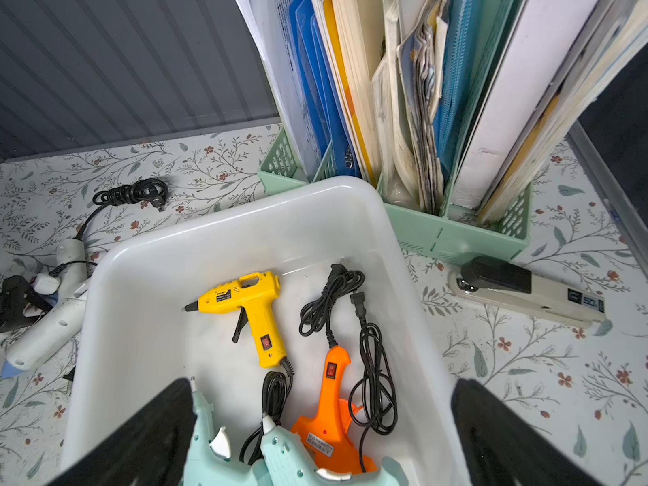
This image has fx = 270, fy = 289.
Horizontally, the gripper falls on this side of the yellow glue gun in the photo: right
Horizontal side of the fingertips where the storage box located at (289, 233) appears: left
